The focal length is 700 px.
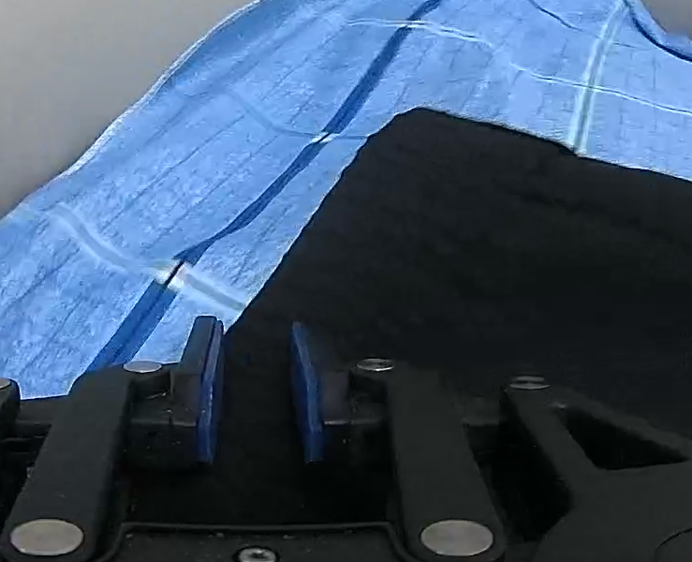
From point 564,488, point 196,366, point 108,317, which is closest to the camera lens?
point 564,488

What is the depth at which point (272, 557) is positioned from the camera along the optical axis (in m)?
0.063

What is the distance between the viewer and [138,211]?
231 millimetres

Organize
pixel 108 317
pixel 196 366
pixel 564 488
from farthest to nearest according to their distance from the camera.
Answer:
1. pixel 108 317
2. pixel 196 366
3. pixel 564 488

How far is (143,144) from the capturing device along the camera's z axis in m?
0.264

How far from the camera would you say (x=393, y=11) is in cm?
36.6

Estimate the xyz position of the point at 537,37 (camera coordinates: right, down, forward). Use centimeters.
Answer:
(11.1, -13.3, 37.0)

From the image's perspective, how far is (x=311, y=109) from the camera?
301 millimetres

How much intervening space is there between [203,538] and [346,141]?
23.1 centimetres

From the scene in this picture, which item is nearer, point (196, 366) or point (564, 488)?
point (564, 488)

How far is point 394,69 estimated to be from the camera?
12.67 inches

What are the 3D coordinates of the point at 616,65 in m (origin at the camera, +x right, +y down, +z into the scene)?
(0.155, -0.115, 0.361)

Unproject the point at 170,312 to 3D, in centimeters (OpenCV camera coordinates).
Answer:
(-5.1, 1.0, 20.0)

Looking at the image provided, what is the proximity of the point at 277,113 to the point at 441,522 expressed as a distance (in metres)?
0.250

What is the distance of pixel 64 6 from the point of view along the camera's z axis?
26.1 centimetres

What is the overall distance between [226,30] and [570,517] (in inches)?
11.91

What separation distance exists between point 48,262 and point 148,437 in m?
0.130

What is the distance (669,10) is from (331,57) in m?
0.266

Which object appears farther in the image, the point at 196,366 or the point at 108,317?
the point at 108,317

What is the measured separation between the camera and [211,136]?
0.895 feet

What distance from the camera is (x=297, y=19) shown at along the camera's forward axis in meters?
0.351

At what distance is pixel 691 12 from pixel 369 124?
29.0 centimetres
